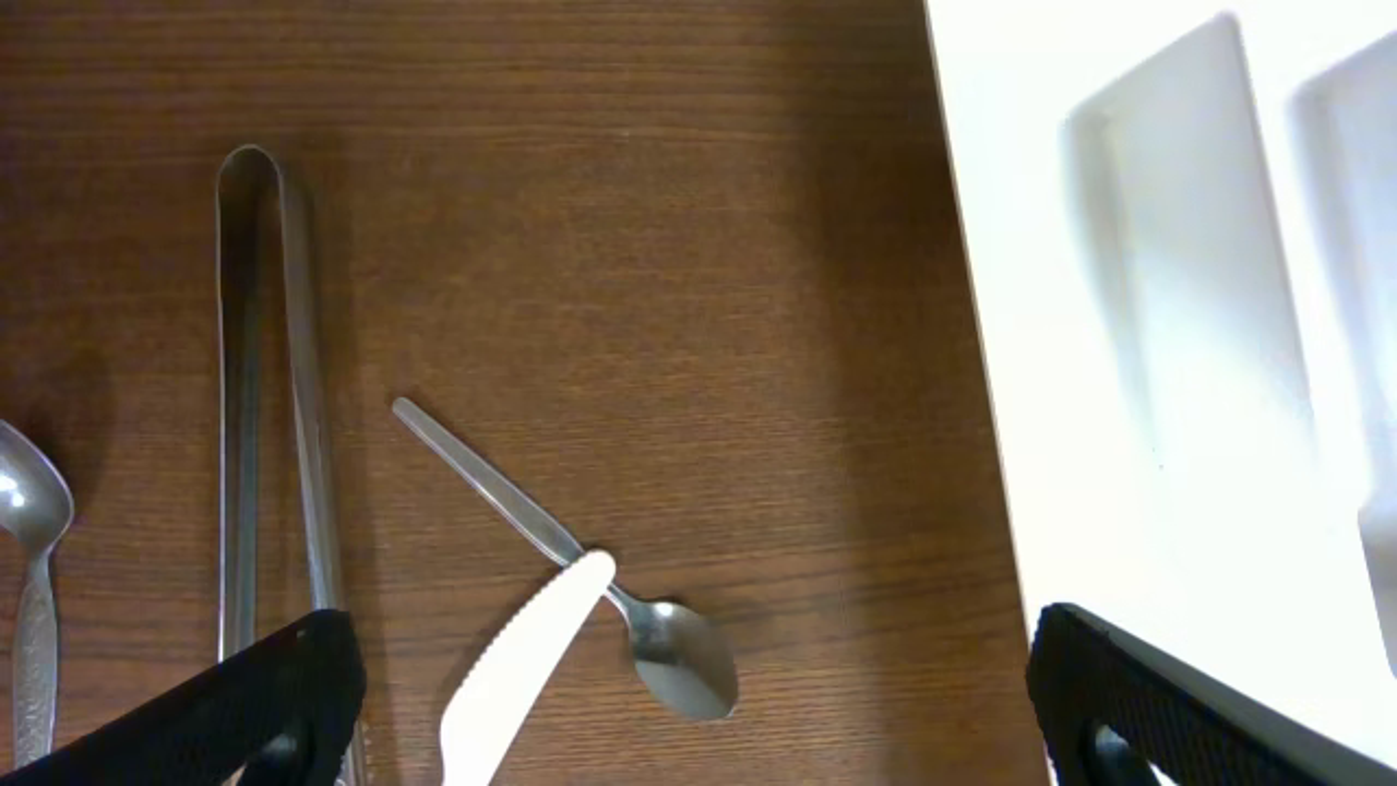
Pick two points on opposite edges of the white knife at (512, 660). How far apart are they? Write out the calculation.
Actual size ≈ 2.0 cm
Edges: (488, 646), (544, 680)
Apparent size = √((544 - 488)² + (680 - 646)²) = 66 px
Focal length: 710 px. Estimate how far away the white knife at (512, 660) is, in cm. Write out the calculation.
Depth = focal length · actual size / apparent size = 710 · 2.0 / 66 = 21.5 cm
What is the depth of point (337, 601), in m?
0.219
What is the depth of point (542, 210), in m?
0.235
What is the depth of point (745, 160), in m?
0.241
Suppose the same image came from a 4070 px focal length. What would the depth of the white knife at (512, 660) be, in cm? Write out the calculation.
Depth = focal length · actual size / apparent size = 4070 · 2.0 / 66 = 123.3 cm
